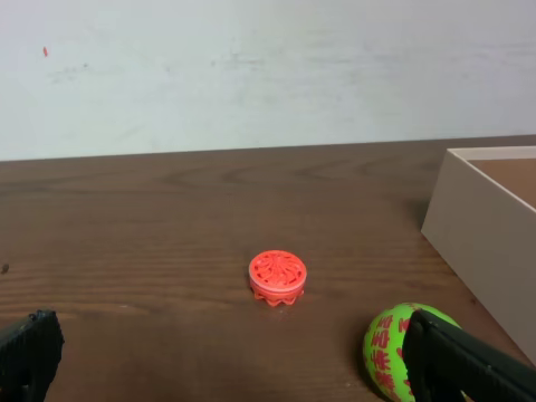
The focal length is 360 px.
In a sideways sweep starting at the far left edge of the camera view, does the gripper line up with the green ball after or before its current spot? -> after
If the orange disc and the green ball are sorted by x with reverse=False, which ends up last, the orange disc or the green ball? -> the green ball
